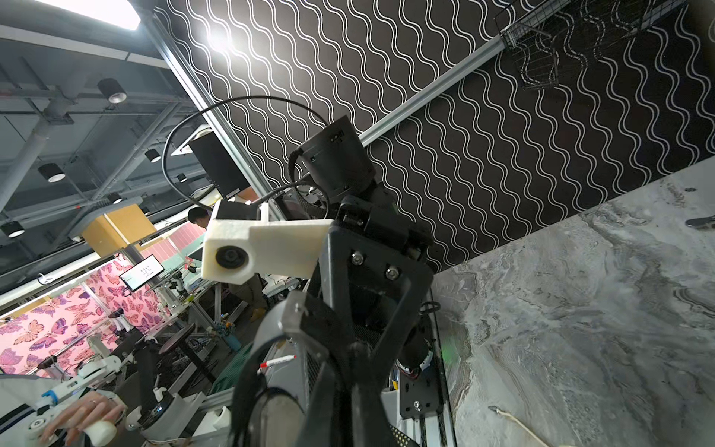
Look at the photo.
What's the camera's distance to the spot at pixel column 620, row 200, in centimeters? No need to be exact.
Maybe 52cm.
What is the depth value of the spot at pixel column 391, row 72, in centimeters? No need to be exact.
59cm or so.
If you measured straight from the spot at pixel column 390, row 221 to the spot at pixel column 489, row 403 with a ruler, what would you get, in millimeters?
roughly 369mm
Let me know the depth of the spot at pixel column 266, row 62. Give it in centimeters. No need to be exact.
I'd say 63cm.
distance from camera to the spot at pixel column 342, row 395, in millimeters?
It's about 72mm away.
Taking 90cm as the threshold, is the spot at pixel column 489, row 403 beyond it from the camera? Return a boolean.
false
